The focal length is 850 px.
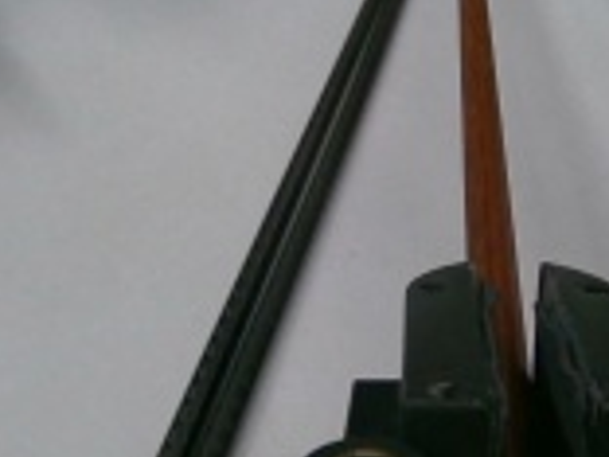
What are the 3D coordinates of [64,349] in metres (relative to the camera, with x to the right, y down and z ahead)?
(-0.053, 0.027, 0.199)

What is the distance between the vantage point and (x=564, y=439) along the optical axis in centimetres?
7.3

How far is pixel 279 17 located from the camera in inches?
9.79

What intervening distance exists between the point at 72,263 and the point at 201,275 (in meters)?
0.034

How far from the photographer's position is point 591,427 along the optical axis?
0.220ft

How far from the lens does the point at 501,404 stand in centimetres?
7.1

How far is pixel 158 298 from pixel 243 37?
0.086 meters

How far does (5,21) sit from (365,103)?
123 mm

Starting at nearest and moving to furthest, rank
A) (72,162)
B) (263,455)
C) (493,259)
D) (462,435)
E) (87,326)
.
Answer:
(462,435), (493,259), (263,455), (87,326), (72,162)

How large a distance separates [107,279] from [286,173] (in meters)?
0.049

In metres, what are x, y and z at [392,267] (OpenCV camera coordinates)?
(0.020, 0.009, 0.190)

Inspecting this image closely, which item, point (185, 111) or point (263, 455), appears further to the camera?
point (185, 111)

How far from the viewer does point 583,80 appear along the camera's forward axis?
20.9 centimetres

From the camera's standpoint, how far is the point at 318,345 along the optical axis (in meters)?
0.183

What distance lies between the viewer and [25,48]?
26.6 centimetres

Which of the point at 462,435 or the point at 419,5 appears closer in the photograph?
the point at 462,435

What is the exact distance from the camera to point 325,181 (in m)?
0.206
